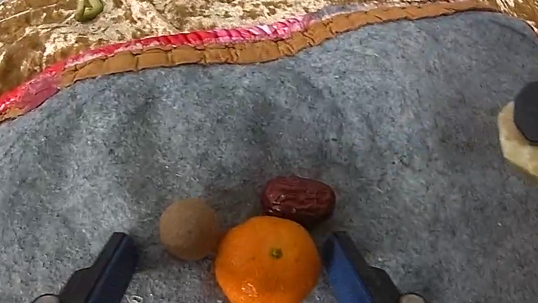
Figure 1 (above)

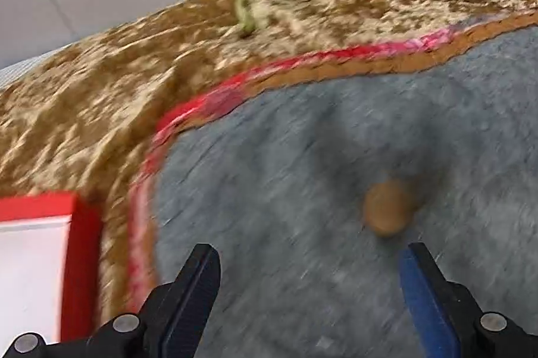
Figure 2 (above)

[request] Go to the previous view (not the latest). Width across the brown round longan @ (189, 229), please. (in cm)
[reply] 2.1cm
